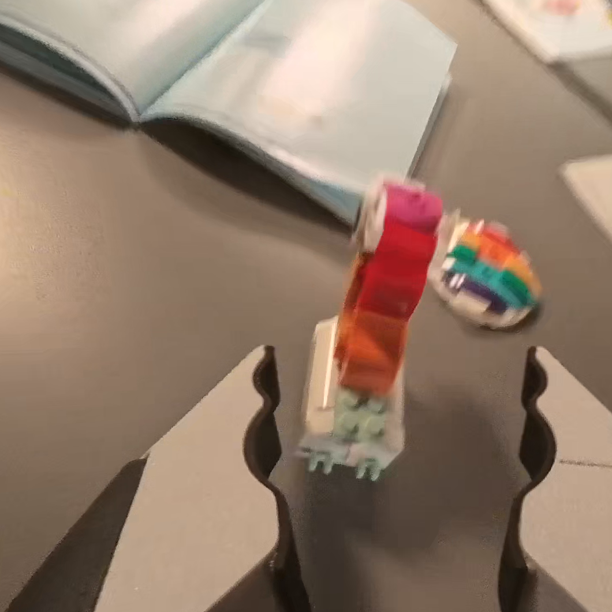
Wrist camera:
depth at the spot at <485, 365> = 20.2 cm.
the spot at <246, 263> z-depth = 21.0 cm.
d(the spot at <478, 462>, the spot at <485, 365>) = 4.9 cm.
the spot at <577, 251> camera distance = 26.2 cm.
